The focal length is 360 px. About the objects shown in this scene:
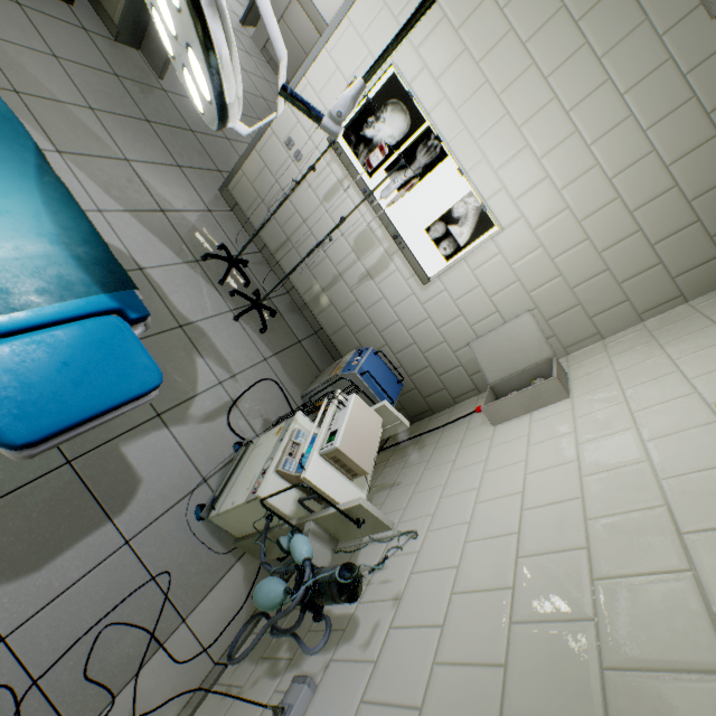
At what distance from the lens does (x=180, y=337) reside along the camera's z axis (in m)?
2.57

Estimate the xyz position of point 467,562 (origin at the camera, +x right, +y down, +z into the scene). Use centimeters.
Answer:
(44, 82, 144)

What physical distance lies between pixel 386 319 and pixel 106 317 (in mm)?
2290

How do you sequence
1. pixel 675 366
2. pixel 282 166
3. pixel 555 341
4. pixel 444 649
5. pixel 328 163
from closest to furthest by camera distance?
pixel 444 649 → pixel 675 366 → pixel 555 341 → pixel 328 163 → pixel 282 166

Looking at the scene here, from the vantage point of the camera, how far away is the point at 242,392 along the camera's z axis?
2.73 meters

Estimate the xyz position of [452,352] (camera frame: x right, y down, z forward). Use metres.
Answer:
(0.83, -0.04, 3.13)

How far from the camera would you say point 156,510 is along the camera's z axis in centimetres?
198

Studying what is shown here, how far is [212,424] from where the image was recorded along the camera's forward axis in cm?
244

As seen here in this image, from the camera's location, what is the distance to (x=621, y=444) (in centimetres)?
151

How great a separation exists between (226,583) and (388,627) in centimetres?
113

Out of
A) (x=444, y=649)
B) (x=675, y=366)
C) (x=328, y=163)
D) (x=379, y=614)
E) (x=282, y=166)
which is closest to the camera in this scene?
(x=444, y=649)

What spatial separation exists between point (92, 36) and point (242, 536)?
462 centimetres

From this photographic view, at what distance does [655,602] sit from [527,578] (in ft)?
1.20

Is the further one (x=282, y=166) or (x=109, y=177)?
(x=282, y=166)

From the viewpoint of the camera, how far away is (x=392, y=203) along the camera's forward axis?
2367mm

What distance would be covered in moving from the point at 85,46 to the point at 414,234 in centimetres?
346

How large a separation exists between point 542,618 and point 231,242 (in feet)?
11.4

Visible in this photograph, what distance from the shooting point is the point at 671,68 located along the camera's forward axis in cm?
199

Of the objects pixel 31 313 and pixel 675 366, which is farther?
pixel 675 366

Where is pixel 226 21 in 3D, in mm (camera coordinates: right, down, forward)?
(-323, -826, 880)

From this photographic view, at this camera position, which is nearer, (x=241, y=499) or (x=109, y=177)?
(x=241, y=499)

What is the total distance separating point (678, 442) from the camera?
1335 millimetres

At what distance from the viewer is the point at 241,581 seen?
2119 millimetres
